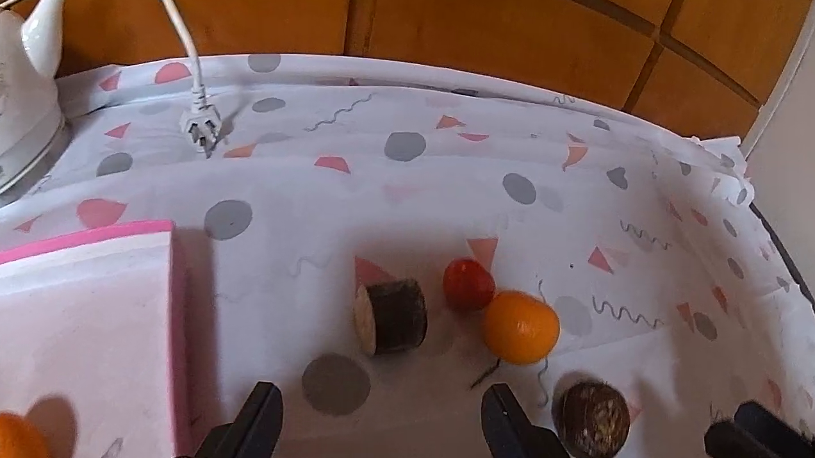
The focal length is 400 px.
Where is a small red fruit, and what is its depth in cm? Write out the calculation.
Pixel: (468, 284)
Endpoints: (460, 258), (475, 311)
Size in pixels = √((475 − 460)² + (311 − 258)²) = 55 px
Actual size ≈ 2.9 cm
Depth = focal length × actual size ÷ size in pixels = 400 × 2.9 ÷ 55 = 21.1 cm
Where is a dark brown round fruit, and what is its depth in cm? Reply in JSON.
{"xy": [596, 419], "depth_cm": 16.1}
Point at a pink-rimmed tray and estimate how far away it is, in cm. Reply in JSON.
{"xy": [63, 325], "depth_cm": 15.8}
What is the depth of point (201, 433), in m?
0.146
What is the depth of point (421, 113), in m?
0.329
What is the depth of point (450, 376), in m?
0.186
